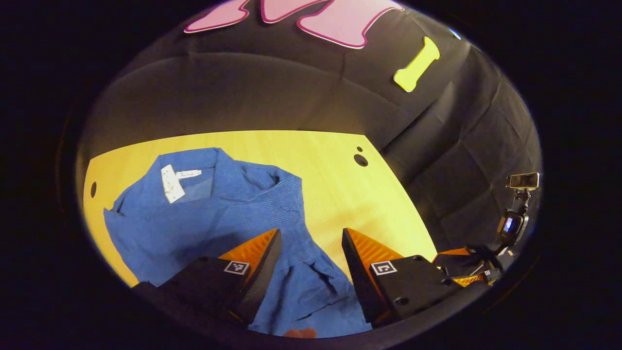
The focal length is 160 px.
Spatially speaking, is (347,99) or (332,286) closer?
(332,286)

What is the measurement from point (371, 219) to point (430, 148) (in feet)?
1.709

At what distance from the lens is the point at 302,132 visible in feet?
1.437

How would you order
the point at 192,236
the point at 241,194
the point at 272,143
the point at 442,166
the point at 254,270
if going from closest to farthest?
the point at 254,270 < the point at 192,236 < the point at 241,194 < the point at 272,143 < the point at 442,166

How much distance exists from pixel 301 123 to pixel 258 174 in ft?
0.674

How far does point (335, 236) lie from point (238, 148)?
315 mm

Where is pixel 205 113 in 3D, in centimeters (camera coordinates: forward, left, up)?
(26.0, 23.2, 16.6)

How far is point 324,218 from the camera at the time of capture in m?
0.320

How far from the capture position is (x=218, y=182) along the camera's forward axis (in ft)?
0.859

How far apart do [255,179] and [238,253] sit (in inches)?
8.79

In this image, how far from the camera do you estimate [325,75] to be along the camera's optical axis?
0.866ft

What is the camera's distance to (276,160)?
0.361 m

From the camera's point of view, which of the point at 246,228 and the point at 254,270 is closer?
the point at 254,270

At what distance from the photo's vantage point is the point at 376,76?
28.9cm

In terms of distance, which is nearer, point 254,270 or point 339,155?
point 254,270

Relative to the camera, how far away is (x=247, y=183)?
0.293 m

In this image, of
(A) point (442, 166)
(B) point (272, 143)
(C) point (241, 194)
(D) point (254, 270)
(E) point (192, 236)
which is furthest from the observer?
(A) point (442, 166)

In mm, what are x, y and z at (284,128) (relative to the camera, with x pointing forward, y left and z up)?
(401, 69, 158)

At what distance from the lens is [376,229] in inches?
13.81

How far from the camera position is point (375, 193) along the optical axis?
16.58 inches

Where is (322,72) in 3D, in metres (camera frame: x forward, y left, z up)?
(0.256, -0.028, 0.255)

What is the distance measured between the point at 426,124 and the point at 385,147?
0.918 ft

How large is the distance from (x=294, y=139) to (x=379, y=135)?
408mm
